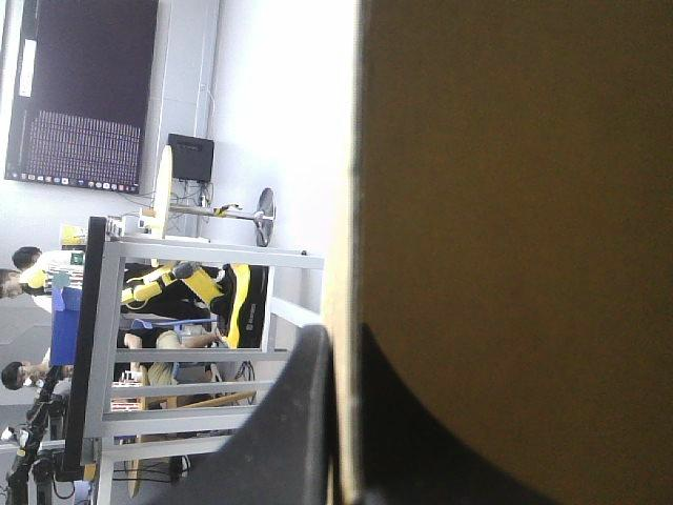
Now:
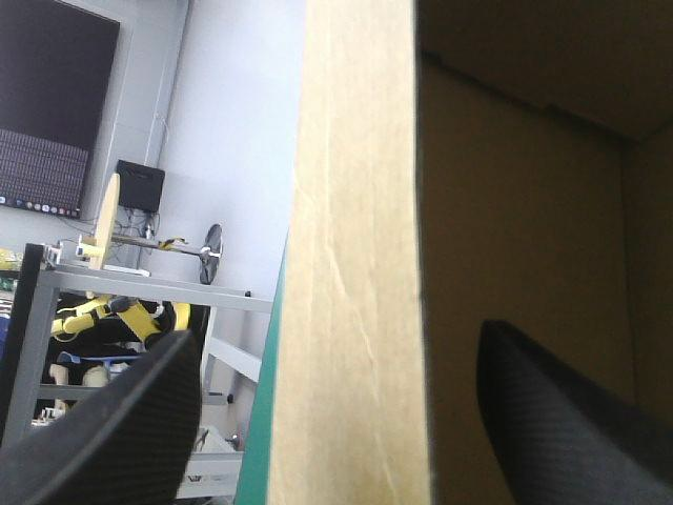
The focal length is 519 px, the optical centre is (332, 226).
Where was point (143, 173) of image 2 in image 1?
[194, 144]
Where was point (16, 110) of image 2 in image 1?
[69, 93]
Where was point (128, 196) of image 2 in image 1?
[181, 168]
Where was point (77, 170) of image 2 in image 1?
[131, 147]
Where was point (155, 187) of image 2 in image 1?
[206, 158]
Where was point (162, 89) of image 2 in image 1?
[204, 59]
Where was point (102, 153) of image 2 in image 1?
[153, 128]
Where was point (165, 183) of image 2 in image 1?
[215, 153]
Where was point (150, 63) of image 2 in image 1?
[190, 33]
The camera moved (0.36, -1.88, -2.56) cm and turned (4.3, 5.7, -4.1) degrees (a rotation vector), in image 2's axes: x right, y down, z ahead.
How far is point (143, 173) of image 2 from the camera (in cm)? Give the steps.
Same point in image 1: (194, 144)
Lens distortion: small
Without the rotation = (194, 144) rotated by (-4.3, -5.7, 4.1) degrees = (144, 170)
Disparity in y = 170 − 173 = -3 px, too small to triangulate
Depth by eye ≈ 504.0 cm
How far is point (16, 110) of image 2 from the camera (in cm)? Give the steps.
Same point in image 1: (69, 93)
Lens distortion: small
Without the rotation = (69, 93) rotated by (-4.3, -5.7, 4.1) degrees = (16, 107)
Disparity in y = 107 − 110 = -3 px, too small to triangulate
Depth by eye ≈ 460.4 cm
